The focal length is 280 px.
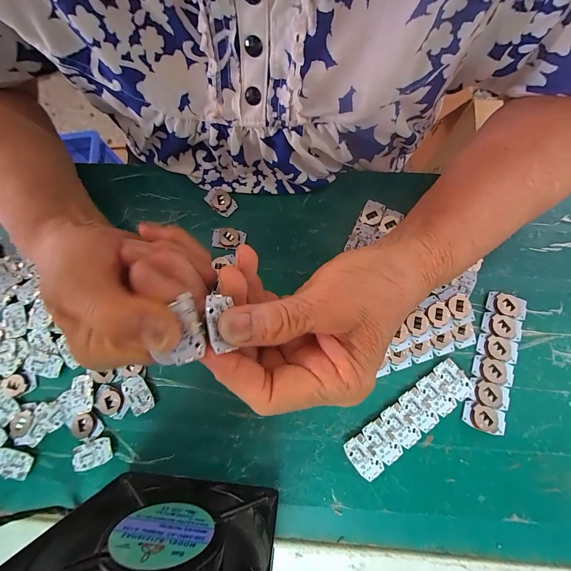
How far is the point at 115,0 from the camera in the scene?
6.60 inches

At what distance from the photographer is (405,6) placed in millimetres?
155

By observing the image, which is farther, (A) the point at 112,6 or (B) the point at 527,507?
(B) the point at 527,507

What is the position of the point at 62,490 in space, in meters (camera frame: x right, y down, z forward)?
(-0.170, 0.156, 0.216)

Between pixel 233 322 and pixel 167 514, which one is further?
pixel 167 514

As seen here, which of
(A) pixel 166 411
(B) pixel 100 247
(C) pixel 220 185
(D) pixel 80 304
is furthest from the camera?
(C) pixel 220 185

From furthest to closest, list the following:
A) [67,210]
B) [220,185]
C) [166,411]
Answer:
[220,185] > [166,411] > [67,210]

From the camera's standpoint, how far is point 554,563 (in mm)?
195

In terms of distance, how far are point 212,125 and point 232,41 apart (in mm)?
56

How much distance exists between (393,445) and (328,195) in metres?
0.21

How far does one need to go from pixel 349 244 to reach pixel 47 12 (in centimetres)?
25.0

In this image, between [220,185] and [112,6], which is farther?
[220,185]

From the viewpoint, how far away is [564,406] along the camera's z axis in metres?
0.22

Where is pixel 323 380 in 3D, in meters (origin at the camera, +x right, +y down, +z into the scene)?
(0.019, 0.048, 0.144)

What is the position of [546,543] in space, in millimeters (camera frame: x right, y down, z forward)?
(182, 179, 198)

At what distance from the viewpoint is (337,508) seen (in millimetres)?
206

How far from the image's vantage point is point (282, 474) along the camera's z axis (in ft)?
0.70

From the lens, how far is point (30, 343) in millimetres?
235

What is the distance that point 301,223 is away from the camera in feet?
0.85

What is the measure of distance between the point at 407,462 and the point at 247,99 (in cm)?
29.4

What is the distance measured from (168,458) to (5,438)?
128 millimetres

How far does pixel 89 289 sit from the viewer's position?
131 millimetres

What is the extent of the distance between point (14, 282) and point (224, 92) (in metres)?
0.24
